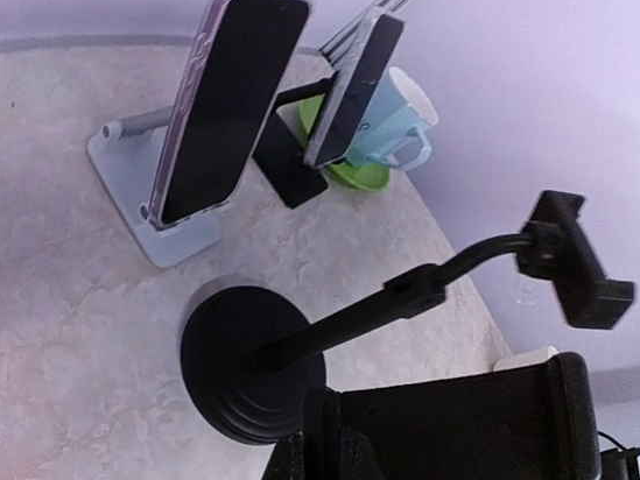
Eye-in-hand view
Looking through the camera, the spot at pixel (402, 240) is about 20.0 in away.
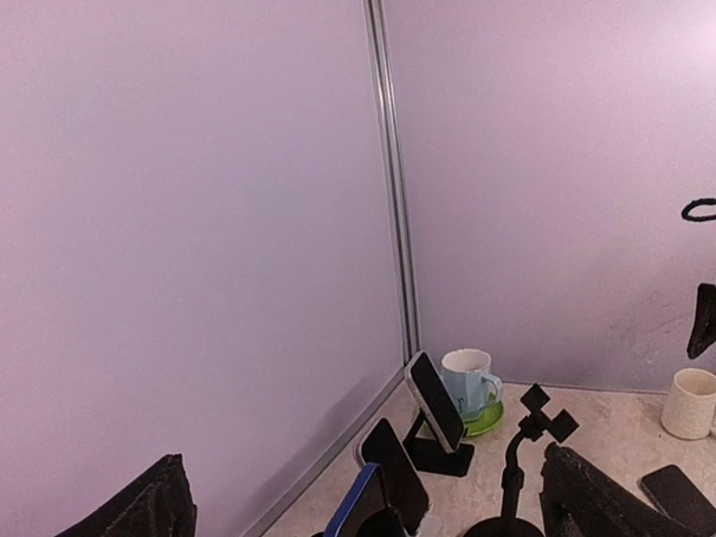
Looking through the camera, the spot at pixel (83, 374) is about 13.0 in away.
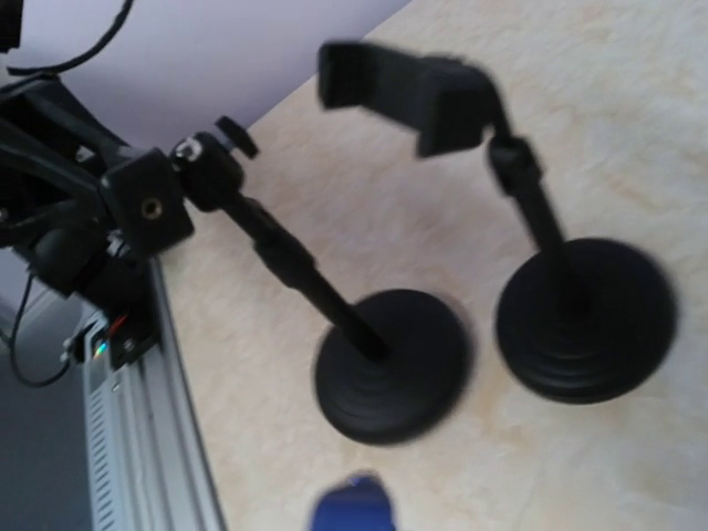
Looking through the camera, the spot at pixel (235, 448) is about 16.6 in away.
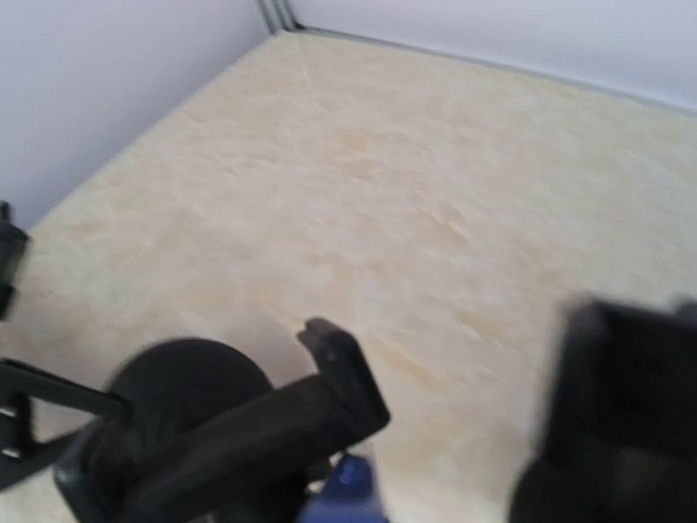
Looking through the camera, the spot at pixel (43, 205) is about 26.6 in away.
